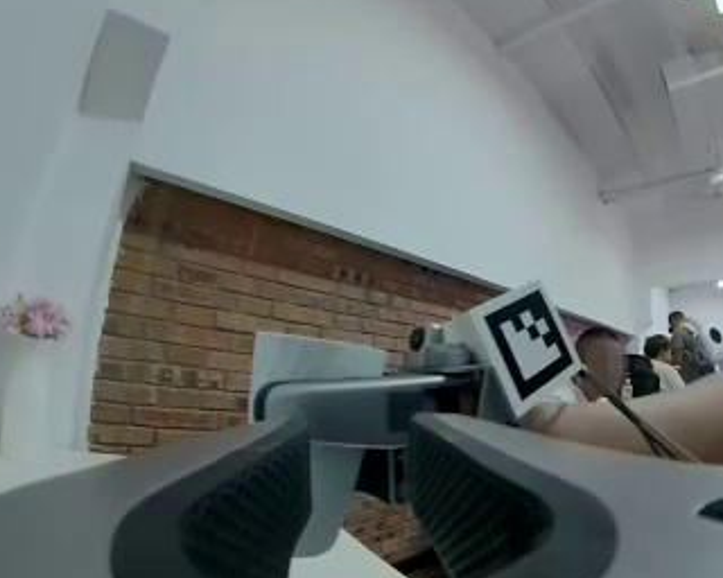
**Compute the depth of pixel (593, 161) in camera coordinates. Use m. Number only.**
2.82

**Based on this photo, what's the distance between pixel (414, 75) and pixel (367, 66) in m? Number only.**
0.26

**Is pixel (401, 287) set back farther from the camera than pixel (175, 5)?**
yes

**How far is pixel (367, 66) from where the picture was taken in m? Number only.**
1.08

